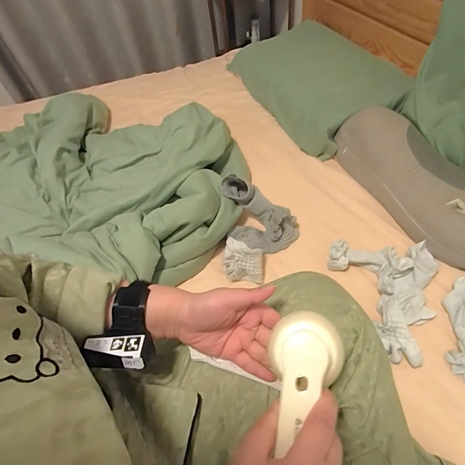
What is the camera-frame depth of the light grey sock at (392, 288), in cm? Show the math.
Edge pixels: (415, 243), (415, 368)
Physical span parallel to the image plane ≈ 22.7 cm
Span in the image = 368 - 243 = 125 px
Focal length ≈ 300 px
Depth = focal length * physical span / span in the image = 300 * 22.7 / 125 = 54.5 cm
